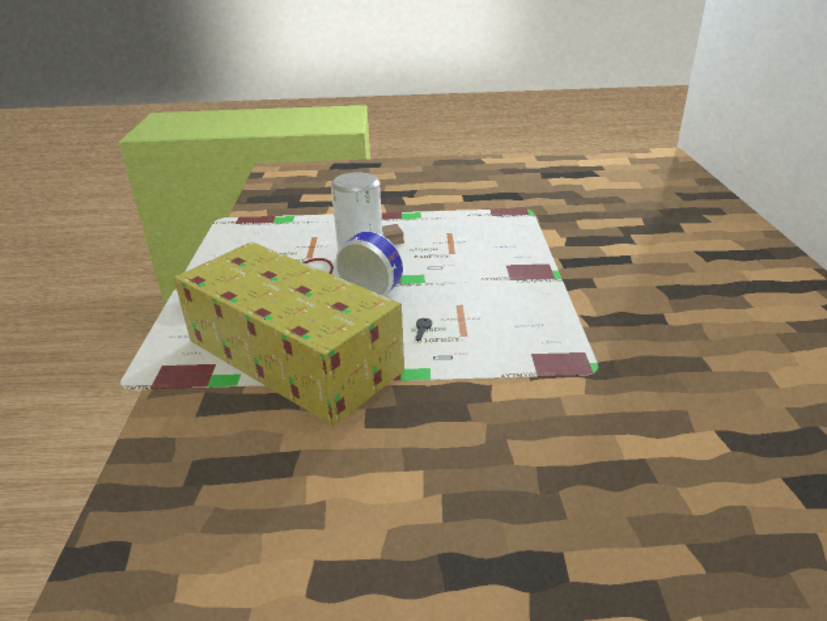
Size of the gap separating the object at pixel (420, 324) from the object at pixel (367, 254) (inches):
2.2
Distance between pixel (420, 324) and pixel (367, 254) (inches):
4.3
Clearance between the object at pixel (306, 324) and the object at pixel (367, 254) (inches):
3.0
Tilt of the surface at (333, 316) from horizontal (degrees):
0
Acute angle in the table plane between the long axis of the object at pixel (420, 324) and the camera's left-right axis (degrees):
75
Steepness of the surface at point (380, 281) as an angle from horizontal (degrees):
90
